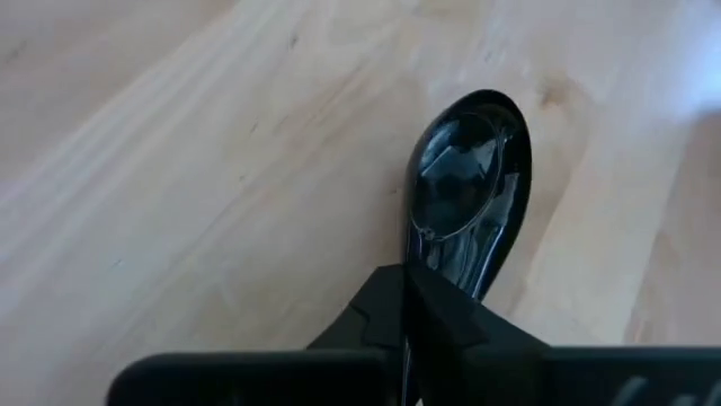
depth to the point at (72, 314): 4 in.
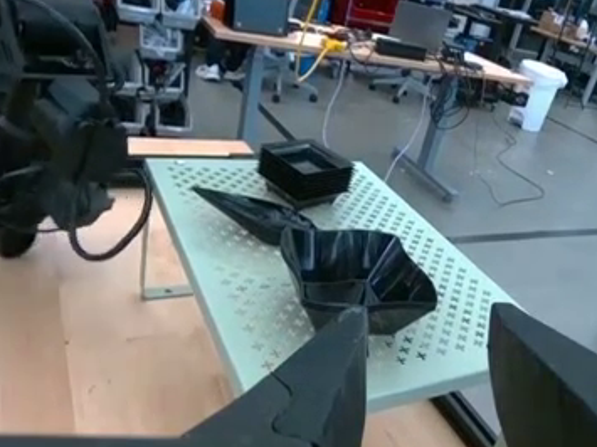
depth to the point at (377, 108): 180 in.
